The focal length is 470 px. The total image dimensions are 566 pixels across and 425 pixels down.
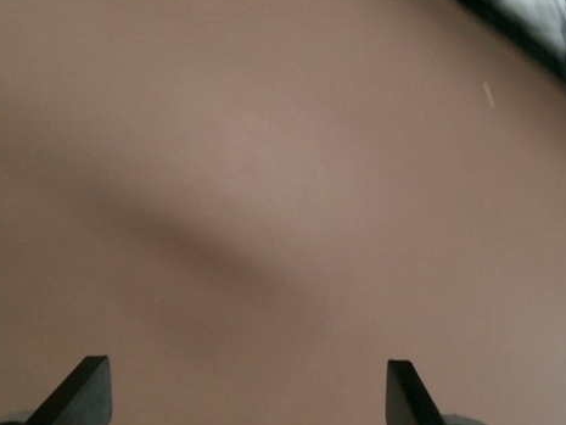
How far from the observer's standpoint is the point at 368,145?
49.7cm

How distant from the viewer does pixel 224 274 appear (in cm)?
49.3

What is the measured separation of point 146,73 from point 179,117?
2.11 inches

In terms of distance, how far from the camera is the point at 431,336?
524 mm

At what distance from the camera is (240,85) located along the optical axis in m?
0.477

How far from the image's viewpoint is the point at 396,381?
0.443 feet

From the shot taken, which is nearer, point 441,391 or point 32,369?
point 32,369

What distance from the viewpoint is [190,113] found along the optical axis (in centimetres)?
47.4

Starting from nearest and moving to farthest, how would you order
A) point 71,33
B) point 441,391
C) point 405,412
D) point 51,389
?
point 405,412 < point 71,33 < point 51,389 < point 441,391

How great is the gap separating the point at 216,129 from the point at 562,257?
0.414 meters

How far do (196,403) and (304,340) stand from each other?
0.132m

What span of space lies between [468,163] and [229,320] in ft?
1.009

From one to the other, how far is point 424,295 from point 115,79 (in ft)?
1.297

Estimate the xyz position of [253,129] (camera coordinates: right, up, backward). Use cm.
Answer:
(-3.0, 8.5, -48.2)

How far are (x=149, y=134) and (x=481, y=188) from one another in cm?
35.9

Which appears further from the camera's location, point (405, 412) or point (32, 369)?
point (32, 369)

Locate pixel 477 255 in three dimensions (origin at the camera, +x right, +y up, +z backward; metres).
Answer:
(0.216, -0.047, -0.522)

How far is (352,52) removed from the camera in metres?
0.486

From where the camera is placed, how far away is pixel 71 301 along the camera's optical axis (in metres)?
0.478

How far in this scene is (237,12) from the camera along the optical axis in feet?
1.542

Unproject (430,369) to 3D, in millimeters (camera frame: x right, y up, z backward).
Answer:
(164, -175, -528)

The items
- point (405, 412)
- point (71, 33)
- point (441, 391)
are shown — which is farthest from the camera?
point (441, 391)
